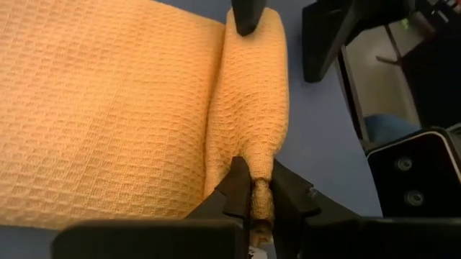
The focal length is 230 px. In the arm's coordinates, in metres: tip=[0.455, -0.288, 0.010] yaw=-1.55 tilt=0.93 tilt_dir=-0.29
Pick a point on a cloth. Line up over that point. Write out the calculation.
Cloth: pixel (114, 64)
Spot straight below the gripper: (254, 172)
Offset right in the picture ≈ -0.072 m
Offset up in the picture ≈ 0.049 m
Picture right, in the arm's axes = (cos(yaw), sin(yaw)) = (cos(-1.55), sin(-1.55)) = (0.021, -1.000)
Picture up, in the arm's axes = (-sin(yaw), cos(yaw)) = (1.000, 0.021)
Move = offset right × picture right + offset up × picture up = -0.072 × (0.021, -1.000) + 0.049 × (1.000, 0.021) = (0.047, 0.073) m
Target = tip + move = (0.455, -0.288) + (0.047, 0.073) = (0.502, -0.215) m
Length of the move = √(0.047² + 0.073²) = 0.087 m
Already lined up (within 0.02 m)? 0.087 ≥ 0.02, so no
